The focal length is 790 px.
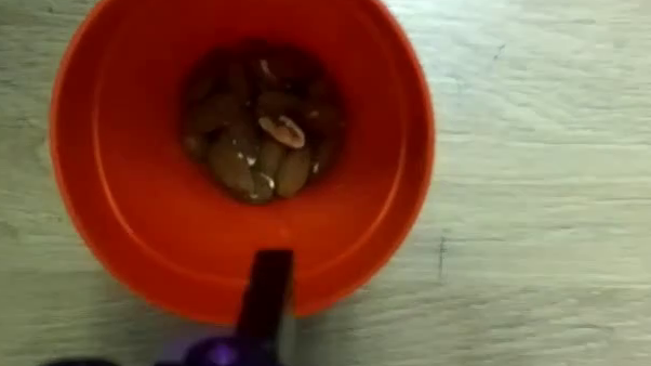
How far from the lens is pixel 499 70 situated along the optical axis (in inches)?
11.71

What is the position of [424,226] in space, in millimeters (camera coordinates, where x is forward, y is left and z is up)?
(302, -38, -17)

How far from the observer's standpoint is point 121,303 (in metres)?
0.298

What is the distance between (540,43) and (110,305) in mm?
188

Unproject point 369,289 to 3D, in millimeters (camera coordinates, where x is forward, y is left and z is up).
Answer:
(303, -17, -41)

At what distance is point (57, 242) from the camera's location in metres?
0.295

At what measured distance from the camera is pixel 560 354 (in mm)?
309

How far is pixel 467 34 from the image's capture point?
0.295 metres

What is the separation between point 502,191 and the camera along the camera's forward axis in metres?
0.302

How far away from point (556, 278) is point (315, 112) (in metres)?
0.118

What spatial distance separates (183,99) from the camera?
26.3 cm

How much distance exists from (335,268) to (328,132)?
0.085 meters

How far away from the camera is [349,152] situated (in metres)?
0.255

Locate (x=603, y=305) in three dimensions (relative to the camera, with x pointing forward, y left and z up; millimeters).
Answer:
(308, -109, -48)

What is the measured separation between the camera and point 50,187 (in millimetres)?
293

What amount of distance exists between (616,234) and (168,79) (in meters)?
0.181

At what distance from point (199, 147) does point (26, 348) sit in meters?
0.105

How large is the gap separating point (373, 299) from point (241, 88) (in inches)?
3.79
